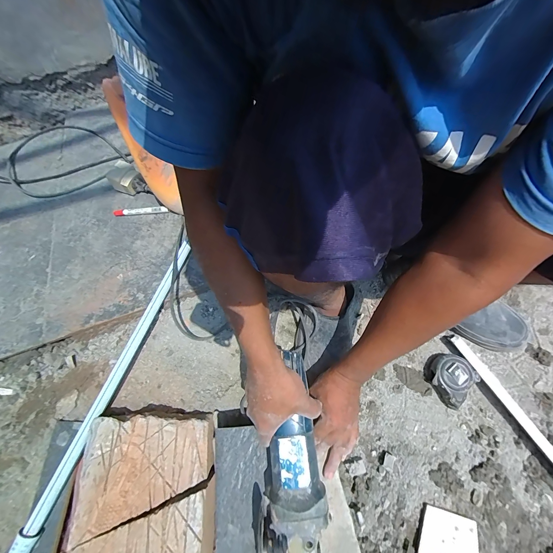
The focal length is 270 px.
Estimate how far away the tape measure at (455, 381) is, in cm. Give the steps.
Edges: (429, 357), (467, 396)
Real size across the line of sight ≈ 10.1 cm
Size in the image = √((467 - 429)² + (396 - 357)²) = 54 px
Depth = focal length · real size / size in the image = 270 · 10.1 / 54 = 50.5 cm
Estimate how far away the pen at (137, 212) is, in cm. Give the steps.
Edges: (113, 213), (167, 209)
Real size across the line of sight ≈ 14.2 cm
Size in the image = √((167 - 113)² + (213 - 209)²) = 54 px
Depth = focal length · real size / size in the image = 270 · 14.2 / 54 = 71.0 cm
